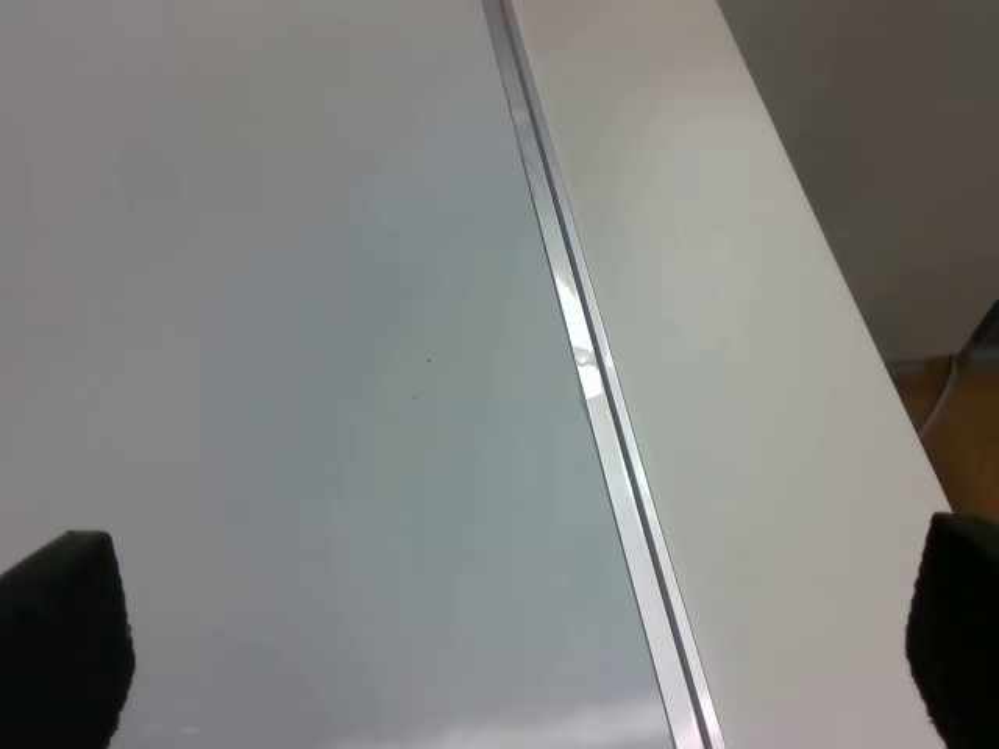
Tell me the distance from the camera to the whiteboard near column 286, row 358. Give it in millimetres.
Approx. 412 millimeters

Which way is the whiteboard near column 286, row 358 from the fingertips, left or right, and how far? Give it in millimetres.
Left by 95 millimeters

